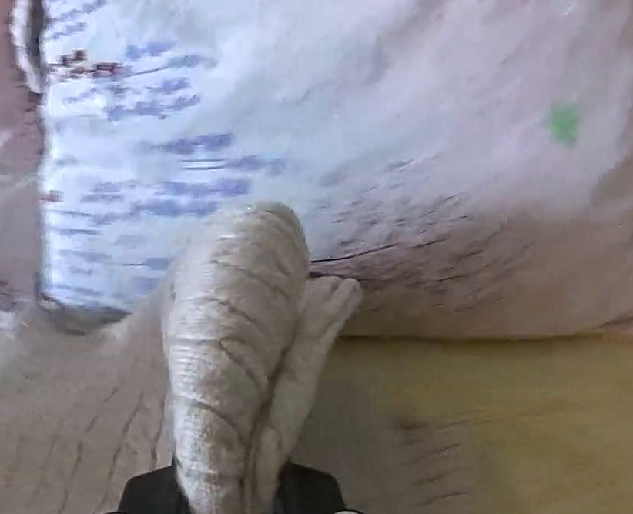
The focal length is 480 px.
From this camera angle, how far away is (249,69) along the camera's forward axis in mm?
220

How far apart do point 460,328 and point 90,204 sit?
0.724 ft

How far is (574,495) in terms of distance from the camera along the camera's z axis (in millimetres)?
191

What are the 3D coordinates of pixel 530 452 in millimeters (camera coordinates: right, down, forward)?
(115, 96, 213)

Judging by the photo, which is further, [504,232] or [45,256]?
[45,256]

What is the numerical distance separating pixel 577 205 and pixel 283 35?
17.1 cm

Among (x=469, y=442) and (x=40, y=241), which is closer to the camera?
(x=469, y=442)

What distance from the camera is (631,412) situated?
22.6cm

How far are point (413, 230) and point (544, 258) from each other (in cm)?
7.4

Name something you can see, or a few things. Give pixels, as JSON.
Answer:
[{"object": "beige cable-knit sweater", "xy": [232, 338]}]

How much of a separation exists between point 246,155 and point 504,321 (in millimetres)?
165

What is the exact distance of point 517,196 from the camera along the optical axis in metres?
0.222

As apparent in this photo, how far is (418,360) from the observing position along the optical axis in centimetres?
26.8

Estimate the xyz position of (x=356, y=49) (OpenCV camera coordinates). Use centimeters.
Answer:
(2.2, -9.9, 21.2)

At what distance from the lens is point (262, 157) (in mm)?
226

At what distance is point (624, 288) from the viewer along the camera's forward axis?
0.850ft

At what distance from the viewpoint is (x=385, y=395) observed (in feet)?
0.816

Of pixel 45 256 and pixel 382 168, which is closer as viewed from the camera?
pixel 382 168
